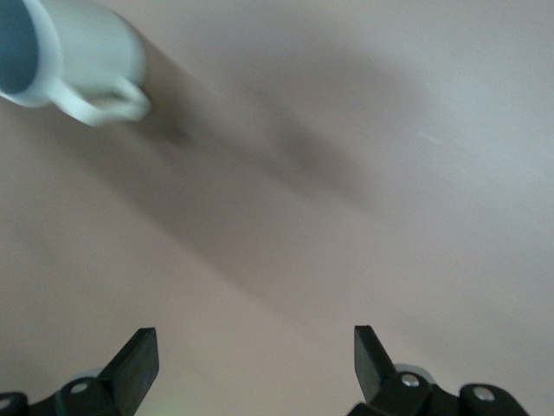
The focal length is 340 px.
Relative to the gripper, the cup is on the left.
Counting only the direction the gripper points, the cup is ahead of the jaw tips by 11.0 cm.
